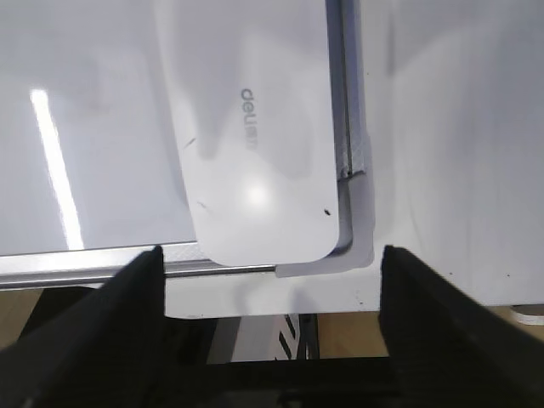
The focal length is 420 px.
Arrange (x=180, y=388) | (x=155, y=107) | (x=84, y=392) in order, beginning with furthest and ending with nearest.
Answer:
(x=180, y=388)
(x=155, y=107)
(x=84, y=392)

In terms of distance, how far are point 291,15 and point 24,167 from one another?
159mm

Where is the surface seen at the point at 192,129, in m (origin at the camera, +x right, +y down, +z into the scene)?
(-0.032, -0.023, 0.165)

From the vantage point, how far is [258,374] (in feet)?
0.84

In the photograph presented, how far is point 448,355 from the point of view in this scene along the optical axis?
0.08 metres

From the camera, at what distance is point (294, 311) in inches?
9.30

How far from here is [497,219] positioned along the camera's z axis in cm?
21.2

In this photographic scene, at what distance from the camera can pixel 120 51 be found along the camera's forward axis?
7.71 inches

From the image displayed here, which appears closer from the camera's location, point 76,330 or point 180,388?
point 76,330

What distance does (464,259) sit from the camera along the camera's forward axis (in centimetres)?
22.0

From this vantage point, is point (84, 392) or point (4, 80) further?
point (4, 80)

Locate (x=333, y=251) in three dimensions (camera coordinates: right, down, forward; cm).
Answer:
(2.8, 3.0, 19.9)

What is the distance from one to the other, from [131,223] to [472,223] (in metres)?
0.18

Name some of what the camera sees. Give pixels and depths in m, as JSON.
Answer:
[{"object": "eraser", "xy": [256, 144], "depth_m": 0.164}, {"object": "grey corner cap", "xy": [361, 246], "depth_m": 0.201}]

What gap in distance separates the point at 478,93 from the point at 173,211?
15.9cm

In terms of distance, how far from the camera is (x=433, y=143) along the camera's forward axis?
20.2cm

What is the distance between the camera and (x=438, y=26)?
187 mm

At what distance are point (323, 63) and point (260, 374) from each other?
190 mm
